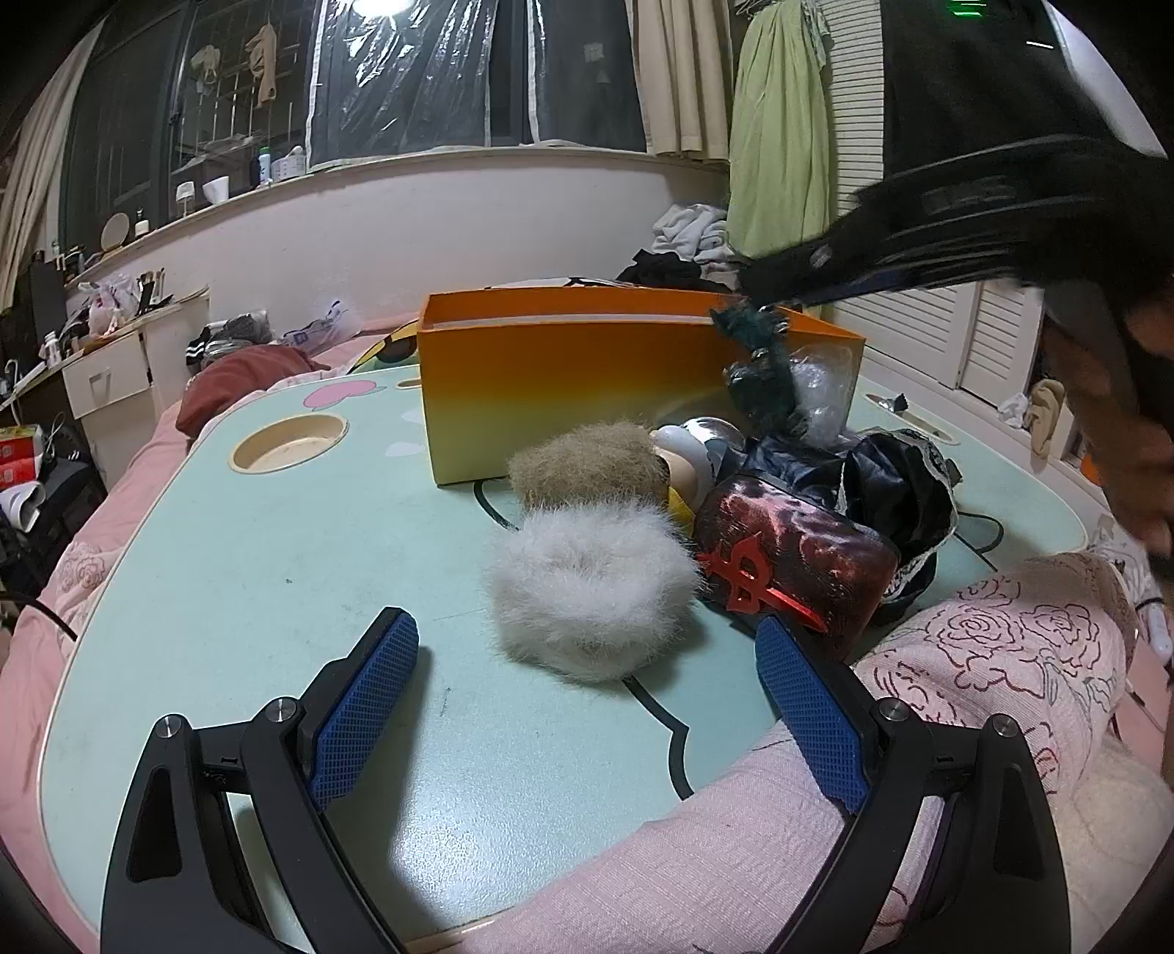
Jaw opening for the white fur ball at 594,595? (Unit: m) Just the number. 0.052
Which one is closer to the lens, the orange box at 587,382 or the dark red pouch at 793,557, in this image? dark red pouch
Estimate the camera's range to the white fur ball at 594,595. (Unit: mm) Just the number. 102
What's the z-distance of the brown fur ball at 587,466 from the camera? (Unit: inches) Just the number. 5.1
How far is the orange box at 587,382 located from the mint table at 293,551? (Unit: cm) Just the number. 13.4
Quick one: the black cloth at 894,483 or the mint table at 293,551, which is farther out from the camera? mint table
